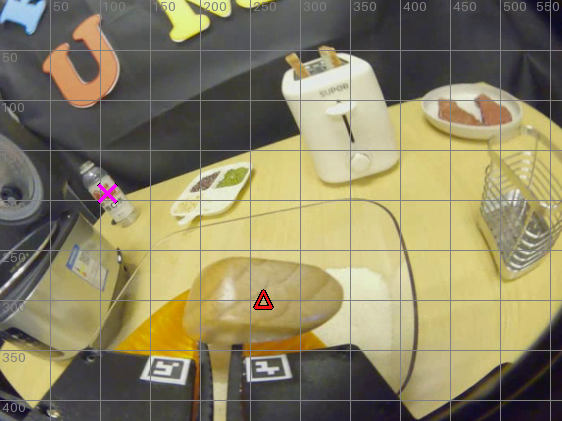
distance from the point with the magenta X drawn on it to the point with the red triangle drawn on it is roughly 54.8 cm
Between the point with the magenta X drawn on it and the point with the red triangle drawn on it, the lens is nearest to the point with the red triangle drawn on it.
